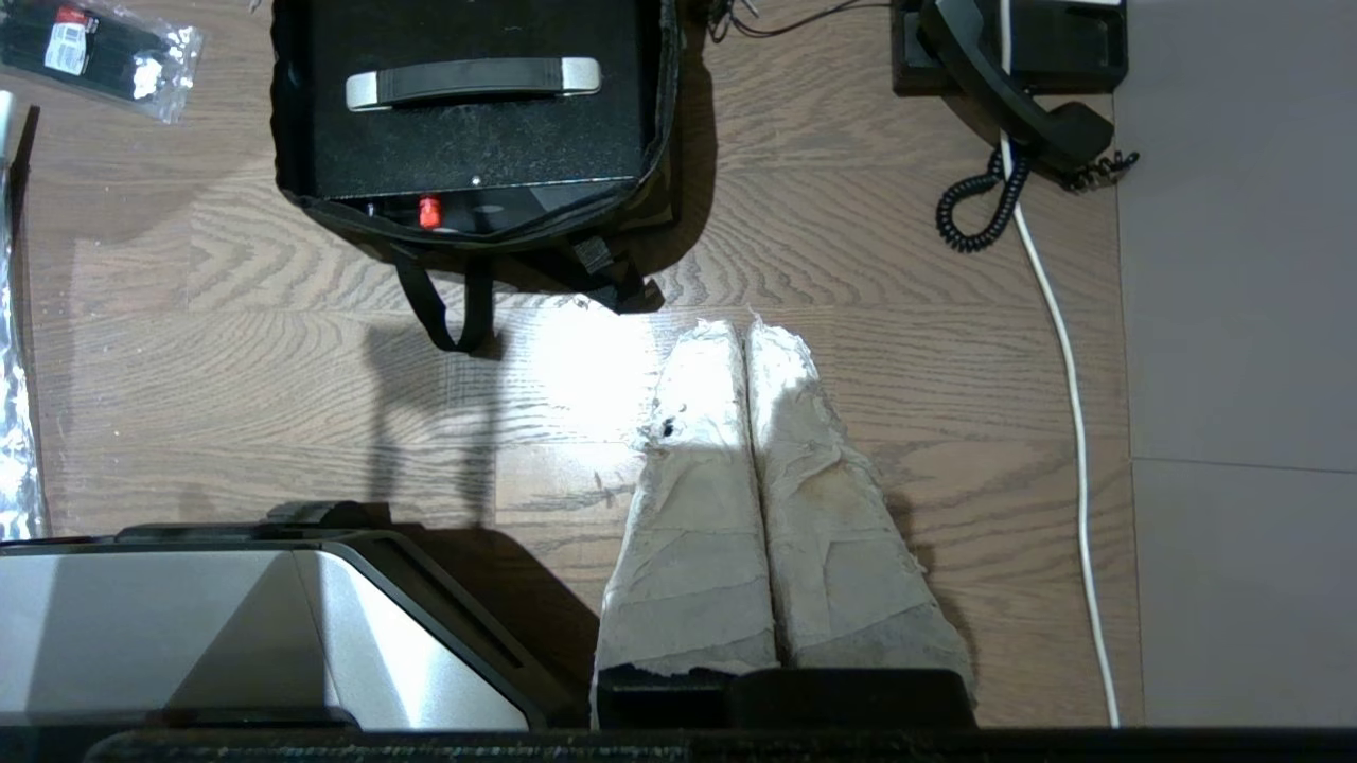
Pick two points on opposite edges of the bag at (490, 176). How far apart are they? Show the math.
True size ~ 30.9 cm
Opposite edges: (277, 176), (676, 176)
Apparent size = 676 - 277 = 399 px
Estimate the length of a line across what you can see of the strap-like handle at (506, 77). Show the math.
True size ~ 19.9 cm
Opposite edges: (346, 90), (600, 71)
Apparent size = sqrt((600 - 346)**2 + (90 - 71)**2) = 255 px
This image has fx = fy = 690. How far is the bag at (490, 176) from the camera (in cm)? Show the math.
Distance = focal length * true size / apparent size = 690 * 30.9 / 399 = 53.4 cm
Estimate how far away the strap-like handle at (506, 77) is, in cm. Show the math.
Distance = focal length * true size / apparent size = 690 * 19.9 / 255 = 53.8 cm
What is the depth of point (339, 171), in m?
0.533
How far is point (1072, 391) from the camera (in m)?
0.651
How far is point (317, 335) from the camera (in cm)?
67.7
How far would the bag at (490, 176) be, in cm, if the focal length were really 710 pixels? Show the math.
Distance = focal length * true size / apparent size = 710 * 30.9 / 399 = 55.0 cm
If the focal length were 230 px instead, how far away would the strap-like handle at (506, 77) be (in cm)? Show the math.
Distance = focal length * true size / apparent size = 230 * 19.9 / 255 = 17.9 cm
